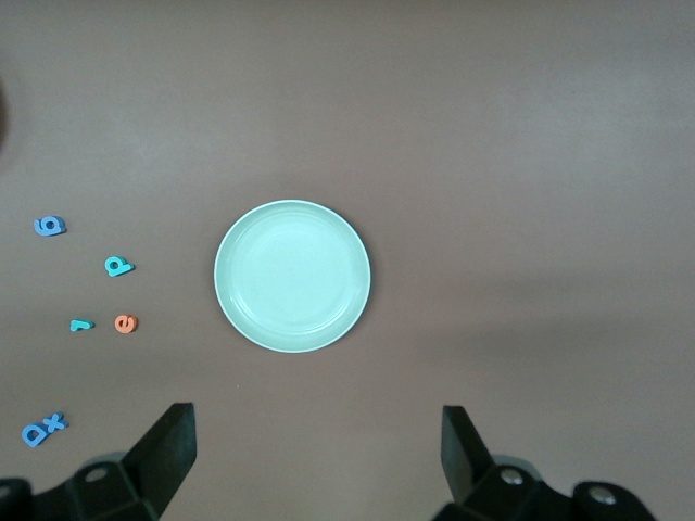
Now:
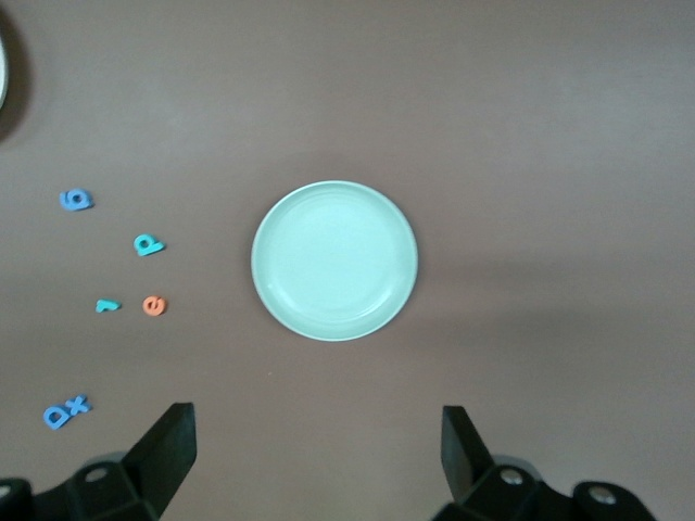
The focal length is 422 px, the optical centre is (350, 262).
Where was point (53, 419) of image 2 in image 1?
[31, 437]
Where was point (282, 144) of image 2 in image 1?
[240, 168]
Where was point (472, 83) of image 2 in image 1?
[416, 104]
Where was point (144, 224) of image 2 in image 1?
[114, 246]
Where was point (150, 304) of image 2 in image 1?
[121, 322]
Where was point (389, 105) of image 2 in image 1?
[338, 128]
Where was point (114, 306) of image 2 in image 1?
[87, 325]
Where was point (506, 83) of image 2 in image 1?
[448, 102]
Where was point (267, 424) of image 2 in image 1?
[237, 436]
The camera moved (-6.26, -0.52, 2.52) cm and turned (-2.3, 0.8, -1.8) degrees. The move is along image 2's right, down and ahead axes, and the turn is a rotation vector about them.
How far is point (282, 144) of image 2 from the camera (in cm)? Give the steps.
In image 1: (240, 168)
Lens distortion: small
With the camera's turn undone = (240, 168) rotated by (2.3, -0.8, 1.8) degrees = (236, 146)
Disparity in x = 236 - 282 = -46 px
Pixels from centre = 236 - 350 = -114 px
Depth = (focal length * move right - pixels from centre * move ahead) / disparity = (422 * (-6.26) - (-114) * 2.52) / (-46) = (-2641.72 - (-287.28)) / (-46) = -2354.44 / (-46) = 51.2 cm
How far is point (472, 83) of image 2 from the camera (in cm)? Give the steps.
In image 1: (416, 104)
Lens distortion: small
With the camera's turn undone = (416, 104) rotated by (2.3, -0.8, 1.8) degrees = (416, 87)
Disparity in x = 416 - 472 = -56 px
Pixels from centre = 416 - 350 = 66 px
Depth = (focal length * move right - pixels from centre * move ahead) / disparity = (422 * (-6.26) - 66 * 2.52) / (-56) = (-2641.72 - 166.32) / (-56) = -2808.04 / (-56) = 50.1 cm
